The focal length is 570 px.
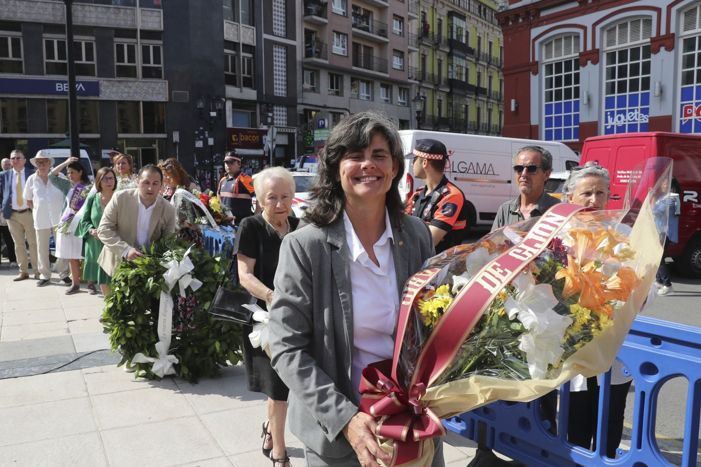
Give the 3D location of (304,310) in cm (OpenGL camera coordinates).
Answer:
(-15, -25, -185)

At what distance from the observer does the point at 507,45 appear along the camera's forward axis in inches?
1068

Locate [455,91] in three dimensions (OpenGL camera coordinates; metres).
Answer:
(9.52, 12.96, -52.12)

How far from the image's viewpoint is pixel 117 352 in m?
5.31

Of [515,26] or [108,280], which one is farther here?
[515,26]

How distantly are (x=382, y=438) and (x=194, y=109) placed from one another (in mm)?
31119

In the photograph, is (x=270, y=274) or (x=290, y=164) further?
(x=290, y=164)

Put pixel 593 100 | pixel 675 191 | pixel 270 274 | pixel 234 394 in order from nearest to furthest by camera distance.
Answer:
pixel 270 274, pixel 234 394, pixel 675 191, pixel 593 100

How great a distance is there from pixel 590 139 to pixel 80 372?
33.5ft

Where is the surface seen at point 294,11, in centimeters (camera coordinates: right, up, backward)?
(-365, 1428, -3642)

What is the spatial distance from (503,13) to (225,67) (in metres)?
15.6

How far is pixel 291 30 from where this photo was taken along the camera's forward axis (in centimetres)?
3622

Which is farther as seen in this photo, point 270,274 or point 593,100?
point 593,100

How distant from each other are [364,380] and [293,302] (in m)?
0.35

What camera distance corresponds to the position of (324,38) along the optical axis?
3811 centimetres

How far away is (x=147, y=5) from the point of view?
29763 mm

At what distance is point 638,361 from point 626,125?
23.9 m

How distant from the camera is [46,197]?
27.8 ft

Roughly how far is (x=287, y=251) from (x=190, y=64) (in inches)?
1217

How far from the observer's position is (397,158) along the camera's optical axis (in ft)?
6.59

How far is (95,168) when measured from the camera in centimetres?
2502

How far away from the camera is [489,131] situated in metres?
58.5

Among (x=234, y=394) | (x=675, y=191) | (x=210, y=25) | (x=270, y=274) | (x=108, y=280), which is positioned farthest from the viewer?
(x=210, y=25)
